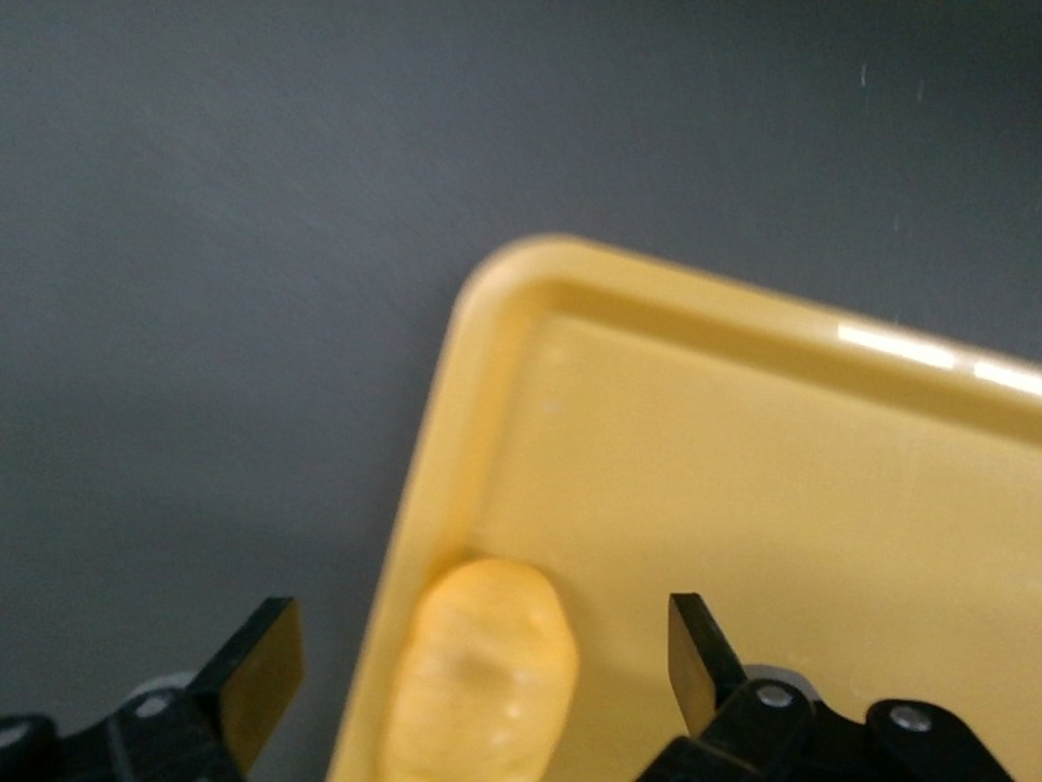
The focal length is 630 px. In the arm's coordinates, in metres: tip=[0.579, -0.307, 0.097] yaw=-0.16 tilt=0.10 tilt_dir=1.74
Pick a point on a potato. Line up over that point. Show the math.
Potato: pixel (484, 676)
Where the gripper would land: (504, 570)
Offset right in the image ≈ -0.005 m
Offset up in the image ≈ -0.031 m
Image right, in the arm's axes = (cos(yaw), sin(yaw)) = (cos(-0.16), sin(-0.16)) = (0.987, -0.159)
Image up, in the arm's axes = (-sin(yaw), cos(yaw)) = (0.159, 0.987)
Move = offset right × image right + offset up × image up = -0.005 × (0.987, -0.159) + (-0.031) × (0.159, 0.987) = (-0.010, -0.030) m
New position = tip + move = (0.579, -0.307) + (-0.010, -0.030) = (0.569, -0.337) m
Distance to move = √((-0.010)² + (-0.030)²) = 0.032 m
Lined up before moving (within 0.02 m)? 0.032 ≥ 0.02, so no
